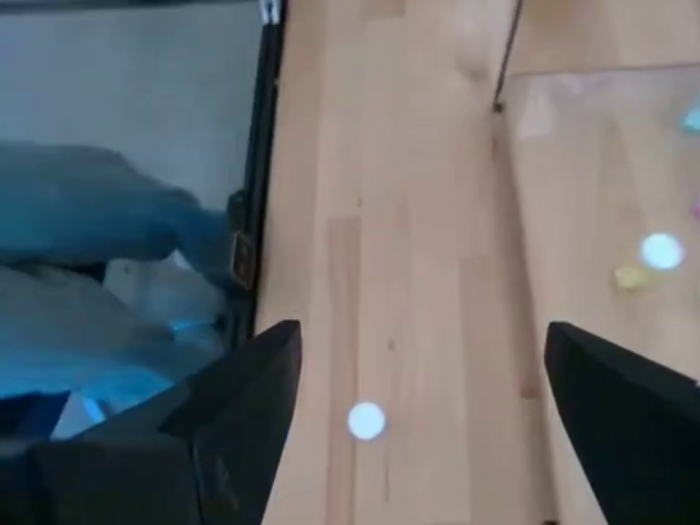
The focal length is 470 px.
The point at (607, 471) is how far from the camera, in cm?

8.3cm

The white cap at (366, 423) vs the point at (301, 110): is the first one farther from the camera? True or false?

False

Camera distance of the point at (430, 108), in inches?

20.0in

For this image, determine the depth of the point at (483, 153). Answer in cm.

48.2cm

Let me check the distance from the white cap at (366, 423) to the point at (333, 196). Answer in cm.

22.5cm

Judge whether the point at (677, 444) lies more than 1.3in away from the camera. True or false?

True

